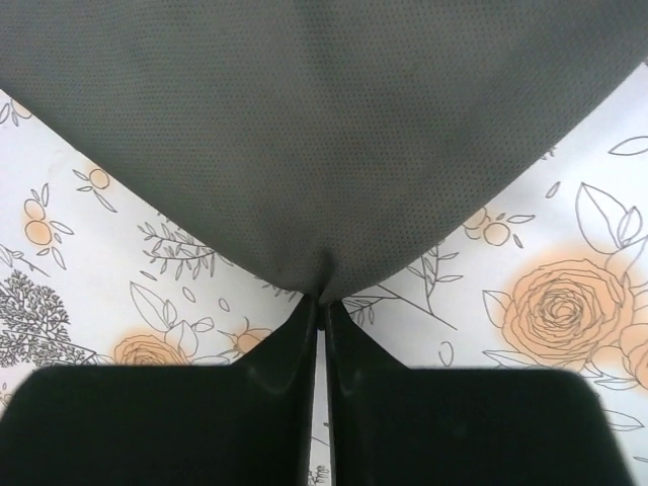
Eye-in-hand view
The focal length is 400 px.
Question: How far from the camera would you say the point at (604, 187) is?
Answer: Close to 0.123 m.

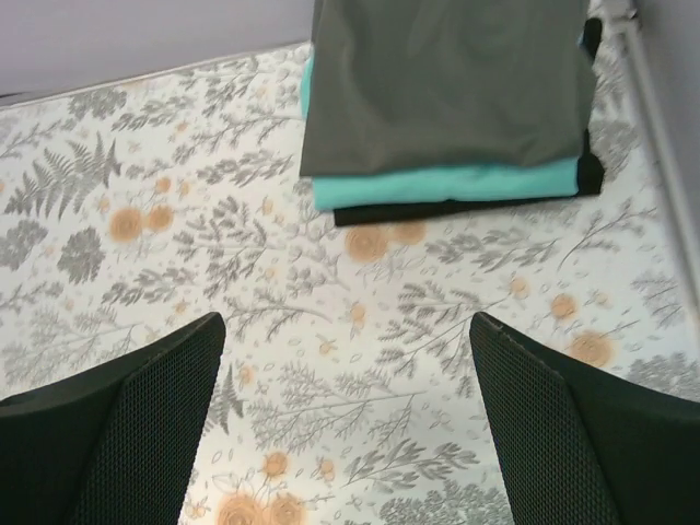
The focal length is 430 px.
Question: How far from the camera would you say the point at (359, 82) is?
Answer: Close to 0.358 m.

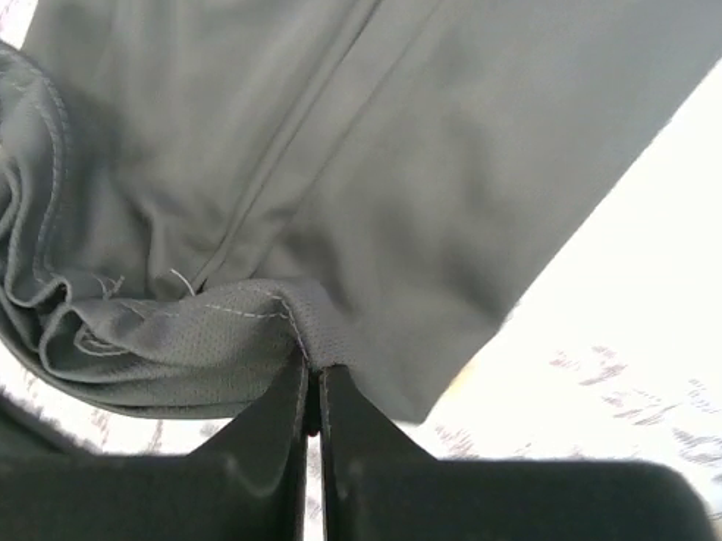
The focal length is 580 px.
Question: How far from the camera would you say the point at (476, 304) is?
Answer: Close to 0.215 m.

